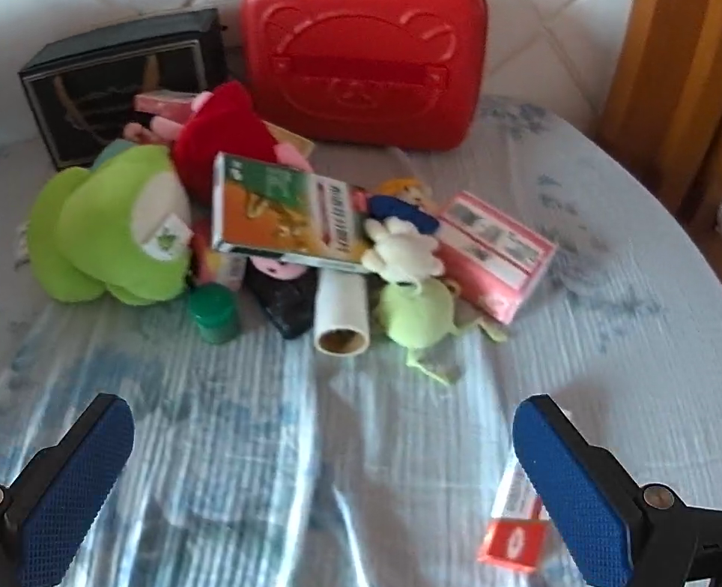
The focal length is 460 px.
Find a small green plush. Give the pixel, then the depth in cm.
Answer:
(416, 314), 38.0 cm

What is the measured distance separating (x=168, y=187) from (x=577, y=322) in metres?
0.400

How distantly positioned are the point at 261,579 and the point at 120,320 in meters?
0.281

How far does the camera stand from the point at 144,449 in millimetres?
338

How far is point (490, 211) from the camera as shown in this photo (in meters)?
0.446

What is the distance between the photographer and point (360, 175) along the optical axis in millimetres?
556

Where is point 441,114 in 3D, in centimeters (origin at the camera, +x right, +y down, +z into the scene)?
(10.1, -21.5, 52.5)

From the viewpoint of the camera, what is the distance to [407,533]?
0.308 meters

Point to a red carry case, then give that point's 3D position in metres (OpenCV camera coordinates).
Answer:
[363,50], at (0.007, -0.275, 0.473)

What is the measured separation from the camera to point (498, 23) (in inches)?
24.15

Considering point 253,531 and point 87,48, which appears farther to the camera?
point 87,48

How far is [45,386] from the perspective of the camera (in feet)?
1.188

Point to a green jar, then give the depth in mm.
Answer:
(213, 316), 381 mm

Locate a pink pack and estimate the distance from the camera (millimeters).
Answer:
[491,253], 415 millimeters

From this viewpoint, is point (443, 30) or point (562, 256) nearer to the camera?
point (443, 30)

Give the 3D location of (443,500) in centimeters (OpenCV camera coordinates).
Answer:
(6.4, 15.8, 32.4)

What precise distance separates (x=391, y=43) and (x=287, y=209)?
25.2cm

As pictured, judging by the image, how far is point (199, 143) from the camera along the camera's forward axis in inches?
14.23

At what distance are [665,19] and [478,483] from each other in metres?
0.685

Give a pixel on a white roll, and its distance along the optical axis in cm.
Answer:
[343, 321], 37.4 cm

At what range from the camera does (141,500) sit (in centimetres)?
31.1

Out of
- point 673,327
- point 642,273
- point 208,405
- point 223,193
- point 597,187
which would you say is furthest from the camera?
point 597,187
